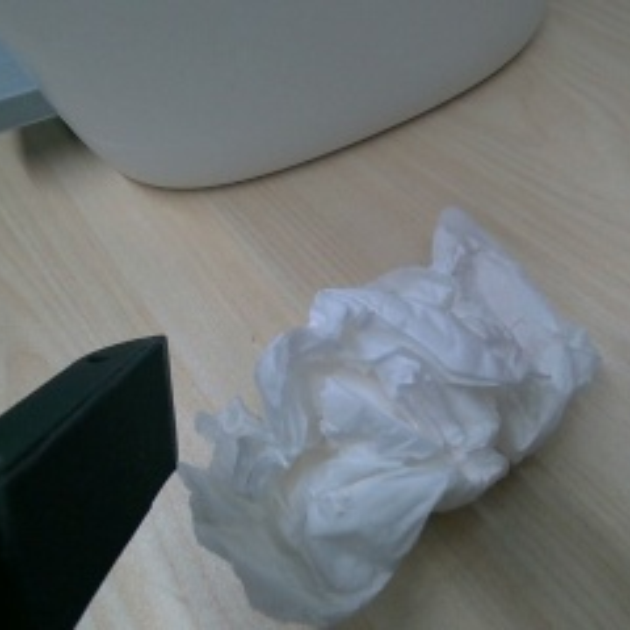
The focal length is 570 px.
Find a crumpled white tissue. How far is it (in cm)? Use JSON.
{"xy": [397, 418], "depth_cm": 9.6}
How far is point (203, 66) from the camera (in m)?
0.15
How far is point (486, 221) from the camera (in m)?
0.17
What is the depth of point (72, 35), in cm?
13.9
